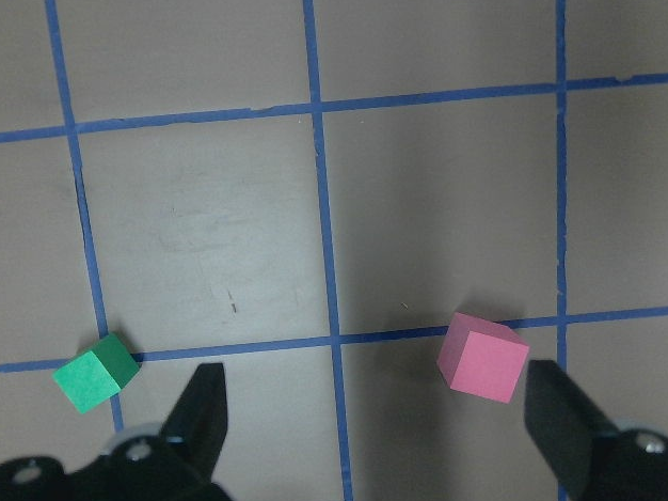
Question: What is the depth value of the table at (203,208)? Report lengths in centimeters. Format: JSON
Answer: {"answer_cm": 50.1}

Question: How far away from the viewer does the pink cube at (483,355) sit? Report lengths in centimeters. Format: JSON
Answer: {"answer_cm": 46.6}

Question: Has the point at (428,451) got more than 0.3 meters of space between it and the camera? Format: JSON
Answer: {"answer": true}

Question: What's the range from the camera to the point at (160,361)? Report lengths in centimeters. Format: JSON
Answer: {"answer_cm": 52.4}

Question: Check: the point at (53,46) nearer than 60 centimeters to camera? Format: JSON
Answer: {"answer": true}

